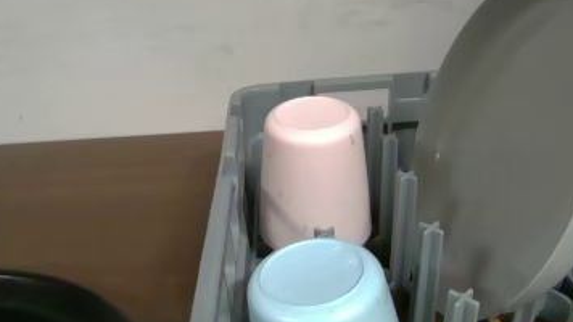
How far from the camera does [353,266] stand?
21.8 cm

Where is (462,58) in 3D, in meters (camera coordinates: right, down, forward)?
(0.110, -0.064, 0.344)

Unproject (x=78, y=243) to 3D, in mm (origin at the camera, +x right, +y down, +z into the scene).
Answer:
(-178, 71, 430)

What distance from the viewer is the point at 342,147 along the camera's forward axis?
0.302 meters

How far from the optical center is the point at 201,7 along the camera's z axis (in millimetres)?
569

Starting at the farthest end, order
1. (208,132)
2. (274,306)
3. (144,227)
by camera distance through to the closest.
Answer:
(208,132) > (144,227) > (274,306)

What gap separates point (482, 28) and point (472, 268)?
142 mm

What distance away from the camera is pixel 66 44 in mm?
586

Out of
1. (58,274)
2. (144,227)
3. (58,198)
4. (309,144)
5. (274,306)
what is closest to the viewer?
(274,306)

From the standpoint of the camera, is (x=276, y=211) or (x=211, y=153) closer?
(x=276, y=211)

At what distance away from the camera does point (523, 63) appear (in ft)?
0.952

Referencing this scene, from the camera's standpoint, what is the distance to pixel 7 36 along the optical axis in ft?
1.908

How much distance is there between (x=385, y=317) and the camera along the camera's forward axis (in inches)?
8.26

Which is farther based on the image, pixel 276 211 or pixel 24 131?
pixel 24 131

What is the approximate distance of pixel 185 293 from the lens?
365 millimetres

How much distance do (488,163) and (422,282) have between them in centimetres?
7.8

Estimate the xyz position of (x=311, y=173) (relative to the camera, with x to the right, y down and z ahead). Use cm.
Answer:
(1.4, 0.7, 30.2)

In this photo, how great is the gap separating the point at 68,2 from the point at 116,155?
176mm

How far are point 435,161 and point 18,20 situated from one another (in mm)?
482

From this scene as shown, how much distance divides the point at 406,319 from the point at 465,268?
0.180 ft

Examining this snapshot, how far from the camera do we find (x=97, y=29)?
22.79 inches

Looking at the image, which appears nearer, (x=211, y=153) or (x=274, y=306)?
(x=274, y=306)

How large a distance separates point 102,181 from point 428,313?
1.208ft
